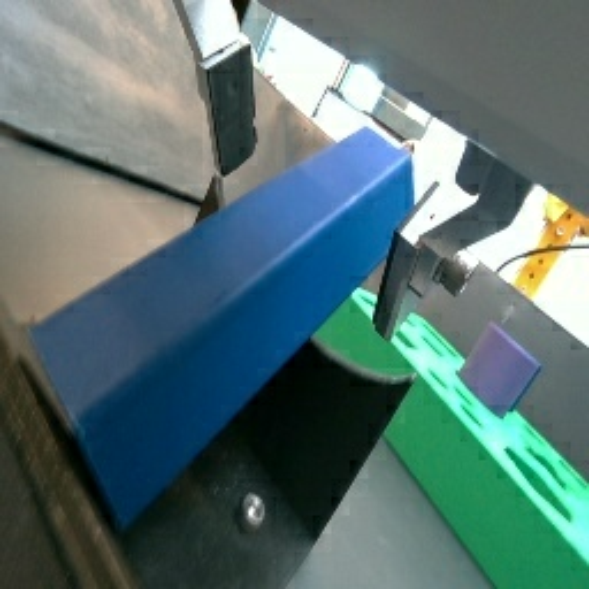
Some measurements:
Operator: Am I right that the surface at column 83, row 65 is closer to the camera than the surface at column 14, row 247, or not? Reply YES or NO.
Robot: NO.
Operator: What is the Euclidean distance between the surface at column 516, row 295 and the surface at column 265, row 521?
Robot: ~48.9 centimetres.
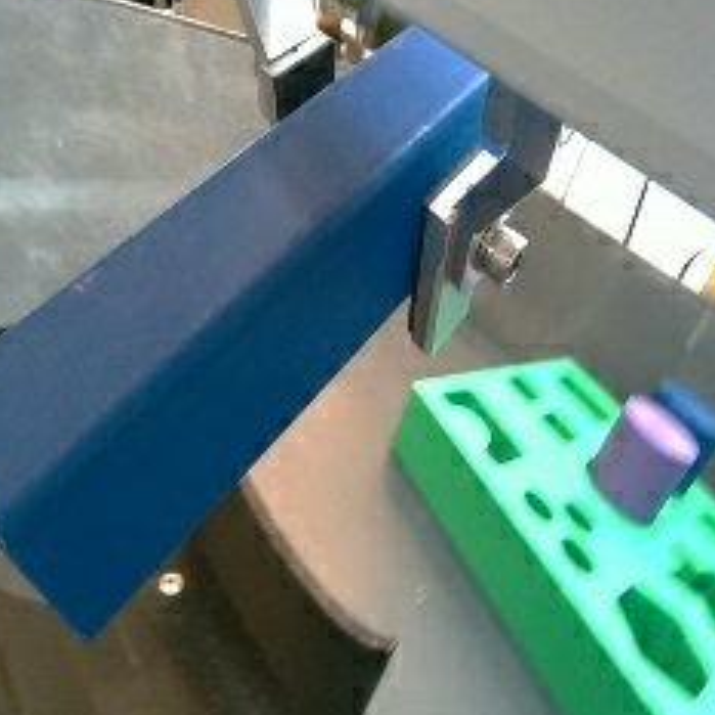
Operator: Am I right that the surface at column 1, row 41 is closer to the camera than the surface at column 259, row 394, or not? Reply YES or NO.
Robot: NO.
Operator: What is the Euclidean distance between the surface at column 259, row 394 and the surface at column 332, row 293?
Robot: ~2.7 centimetres.
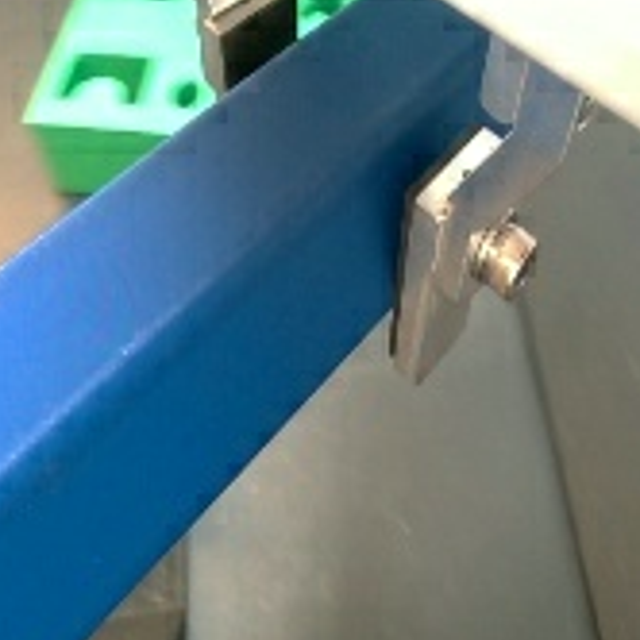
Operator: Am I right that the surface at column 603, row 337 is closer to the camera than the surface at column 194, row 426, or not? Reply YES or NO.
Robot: NO.
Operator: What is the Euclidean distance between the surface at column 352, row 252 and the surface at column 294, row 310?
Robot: ~1.5 centimetres.
